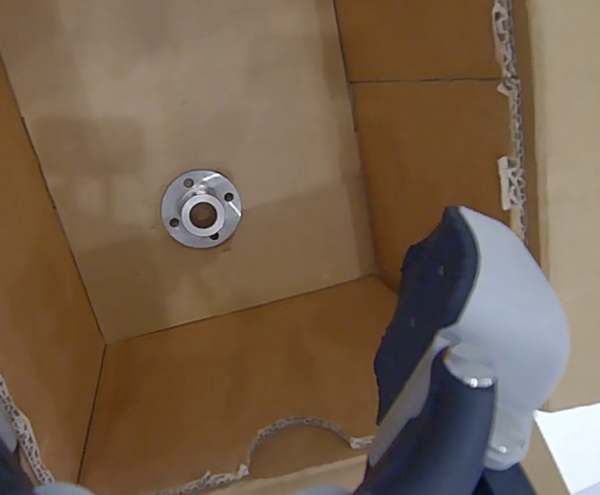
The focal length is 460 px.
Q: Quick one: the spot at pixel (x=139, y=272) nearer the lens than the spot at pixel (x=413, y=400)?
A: No
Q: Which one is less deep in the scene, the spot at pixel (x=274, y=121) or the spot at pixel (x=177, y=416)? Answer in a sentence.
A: Pretty sure it's the spot at pixel (x=177, y=416).
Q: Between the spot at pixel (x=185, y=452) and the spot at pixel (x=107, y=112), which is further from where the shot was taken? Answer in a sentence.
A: The spot at pixel (x=107, y=112), it's more distant.
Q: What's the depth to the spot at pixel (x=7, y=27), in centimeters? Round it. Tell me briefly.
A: About 24 centimetres.
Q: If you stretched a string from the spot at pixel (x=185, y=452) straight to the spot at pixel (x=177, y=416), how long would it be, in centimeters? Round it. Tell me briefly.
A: Approximately 3 centimetres.
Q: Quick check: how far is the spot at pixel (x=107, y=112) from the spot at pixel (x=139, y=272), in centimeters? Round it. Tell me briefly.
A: Straight line: 12 centimetres.
